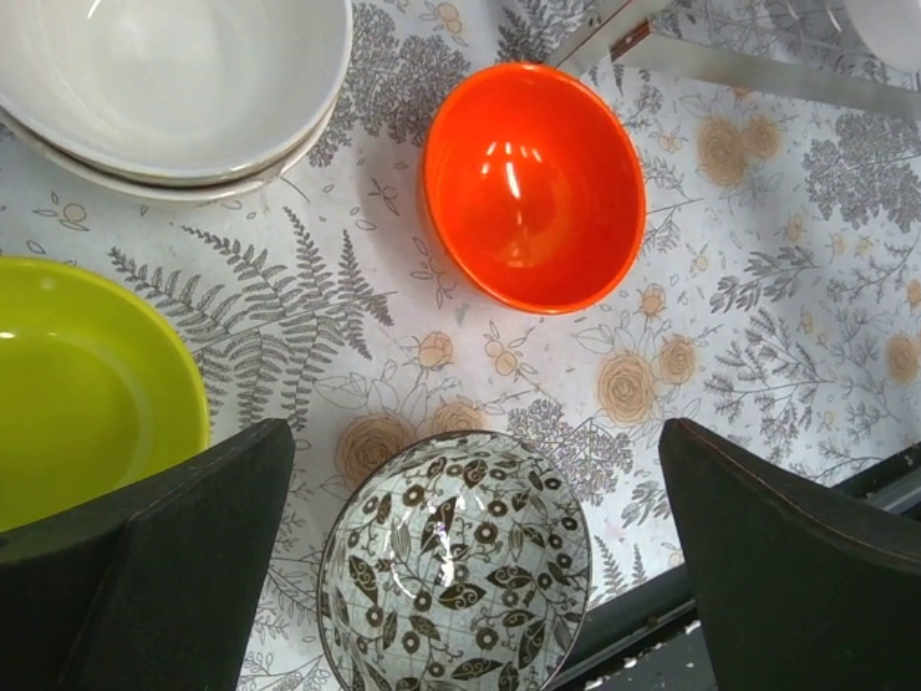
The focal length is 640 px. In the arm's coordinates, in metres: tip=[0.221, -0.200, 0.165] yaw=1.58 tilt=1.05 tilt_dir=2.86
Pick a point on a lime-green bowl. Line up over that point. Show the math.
Lime-green bowl: at (33, 388)
Going straight down, the gripper lands at: (331, 419)
Error right in the image ≈ -0.111 m
Error up in the image ≈ 0.011 m
Image right, in the arm's axes = (cos(yaw), sin(yaw)) = (cos(1.58), sin(1.58)) = (-0.009, 1.000)
Image up, in the arm's axes = (-sin(yaw), cos(yaw)) = (-1.000, -0.009)
Move = error right · image right + error up · image up = -0.111 · (-0.009, 1.000) + 0.011 · (-1.000, -0.009) = (-0.010, -0.111) m
New position = tip + move = (0.221, -0.200) + (-0.010, -0.111) = (0.211, -0.311) m
Distance to move = √((-0.010)² + (-0.111)²) = 0.111 m
Lined up to begin with (within 0.02 m)? 0.111 ≥ 0.02, so no
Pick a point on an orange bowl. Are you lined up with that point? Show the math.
Orange bowl: at (531, 174)
Going straight down, the gripper lands at: (331, 419)
Error right in the image ≈ 0.087 m
Error up in the image ≈ 0.119 m
Image right, in the arm's axes = (cos(yaw), sin(yaw)) = (cos(1.58), sin(1.58)) = (-0.009, 1.000)
Image up, in the arm's axes = (-sin(yaw), cos(yaw)) = (-1.000, -0.009)
Move = error right · image right + error up · image up = 0.087 · (-0.009, 1.000) + 0.119 · (-1.000, -0.009) = (-0.120, 0.086) m
New position = tip + move = (0.221, -0.200) + (-0.120, 0.086) = (0.101, -0.114) m
Distance to move = √((-0.120)² + 0.086²) = 0.148 m
Lined up (within 0.02 m)? 0.148 ≥ 0.02, so no
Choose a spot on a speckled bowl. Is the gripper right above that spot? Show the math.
Speckled bowl: at (453, 581)
Going straight down, the gripper lands at: (331, 419)
Error right in the image ≈ 0.056 m
Error up in the image ≈ -0.076 m
Image right, in the arm's axes = (cos(yaw), sin(yaw)) = (cos(1.58), sin(1.58)) = (-0.009, 1.000)
Image up, in the arm's axes = (-sin(yaw), cos(yaw)) = (-1.000, -0.009)
Move = error right · image right + error up · image up = 0.056 · (-0.009, 1.000) + (-0.076) · (-1.000, -0.009) = (0.075, 0.057) m
New position = tip + move = (0.221, -0.200) + (0.075, 0.057) = (0.296, -0.143) m
Distance to move = √(0.075² + 0.057²) = 0.094 m
Lined up (within 0.02 m)? 0.094 ≥ 0.02, so no
